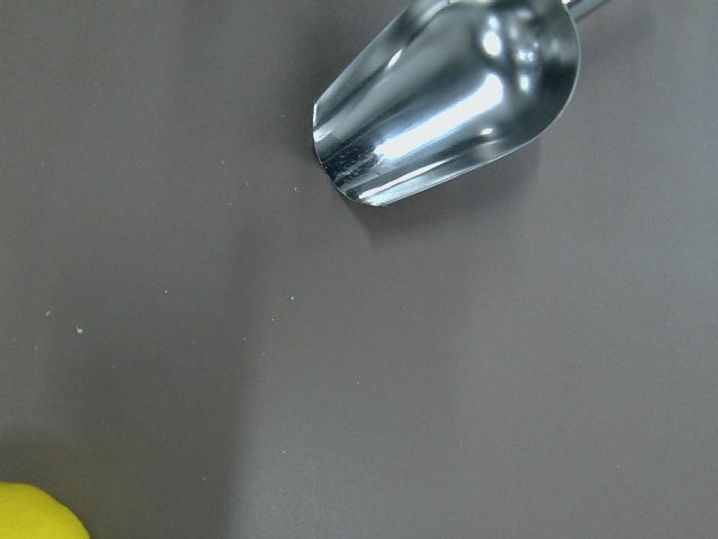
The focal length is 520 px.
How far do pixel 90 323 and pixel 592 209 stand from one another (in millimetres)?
301

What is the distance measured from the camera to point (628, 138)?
31.9cm

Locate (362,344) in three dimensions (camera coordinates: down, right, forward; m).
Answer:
(0.044, 0.001, 0.302)

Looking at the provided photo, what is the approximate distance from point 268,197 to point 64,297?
0.126 meters

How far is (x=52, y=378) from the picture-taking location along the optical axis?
0.287 metres

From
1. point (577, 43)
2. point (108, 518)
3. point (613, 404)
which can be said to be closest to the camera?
point (577, 43)

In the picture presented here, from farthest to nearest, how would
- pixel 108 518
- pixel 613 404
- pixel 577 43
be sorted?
pixel 613 404, pixel 108 518, pixel 577 43

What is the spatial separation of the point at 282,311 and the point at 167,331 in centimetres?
6.5

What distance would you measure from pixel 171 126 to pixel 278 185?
69mm

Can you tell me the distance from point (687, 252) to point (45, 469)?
0.397 m

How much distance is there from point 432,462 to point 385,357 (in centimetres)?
6.7

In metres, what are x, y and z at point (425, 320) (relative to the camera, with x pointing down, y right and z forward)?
(0.031, 0.039, 0.306)

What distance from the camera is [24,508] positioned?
0.250 m

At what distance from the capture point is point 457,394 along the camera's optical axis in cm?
30.7

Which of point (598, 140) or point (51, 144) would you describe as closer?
point (51, 144)

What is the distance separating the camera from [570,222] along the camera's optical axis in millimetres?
315

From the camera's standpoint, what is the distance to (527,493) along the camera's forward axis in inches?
12.18

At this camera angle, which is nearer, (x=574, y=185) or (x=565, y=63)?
(x=565, y=63)

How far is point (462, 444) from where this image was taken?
307 millimetres

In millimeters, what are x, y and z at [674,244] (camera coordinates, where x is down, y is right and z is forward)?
(-15, 194, 320)

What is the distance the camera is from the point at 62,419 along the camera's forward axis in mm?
287

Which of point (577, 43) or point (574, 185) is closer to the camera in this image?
point (577, 43)

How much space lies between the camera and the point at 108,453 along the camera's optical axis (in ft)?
0.949
